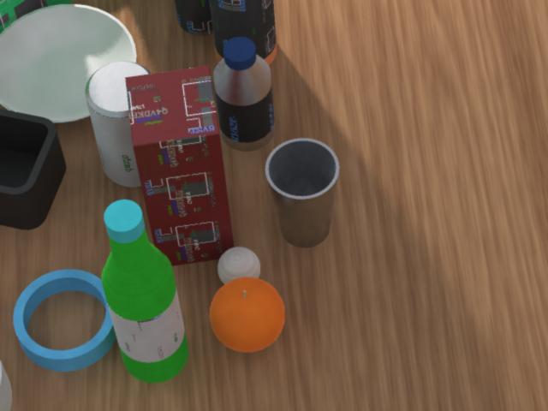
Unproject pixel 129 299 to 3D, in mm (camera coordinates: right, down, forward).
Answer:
(-118, 77, 1245)

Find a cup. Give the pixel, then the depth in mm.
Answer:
[303, 178], 1424 mm

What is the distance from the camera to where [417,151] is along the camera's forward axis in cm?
149.1

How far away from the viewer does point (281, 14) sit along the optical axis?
62.83 inches

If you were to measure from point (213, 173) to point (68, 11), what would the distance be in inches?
13.88

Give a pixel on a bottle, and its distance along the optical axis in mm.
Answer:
(142,298), 1245 mm

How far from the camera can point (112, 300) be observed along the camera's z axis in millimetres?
1255

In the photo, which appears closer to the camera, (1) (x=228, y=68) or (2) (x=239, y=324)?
(2) (x=239, y=324)

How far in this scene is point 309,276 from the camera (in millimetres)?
1419

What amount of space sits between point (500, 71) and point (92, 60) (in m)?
0.419

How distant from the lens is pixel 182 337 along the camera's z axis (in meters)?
1.342

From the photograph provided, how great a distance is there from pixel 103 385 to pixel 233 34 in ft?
1.233

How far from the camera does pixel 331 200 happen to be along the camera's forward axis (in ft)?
4.536

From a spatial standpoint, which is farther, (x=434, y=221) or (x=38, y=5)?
(x=38, y=5)

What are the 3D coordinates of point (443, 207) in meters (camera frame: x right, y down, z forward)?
(0.162, 0.002, 1.454)

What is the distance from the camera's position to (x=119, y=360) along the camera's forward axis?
54.33 inches

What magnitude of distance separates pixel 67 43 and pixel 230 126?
0.224m

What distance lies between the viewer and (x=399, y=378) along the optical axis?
1357 millimetres
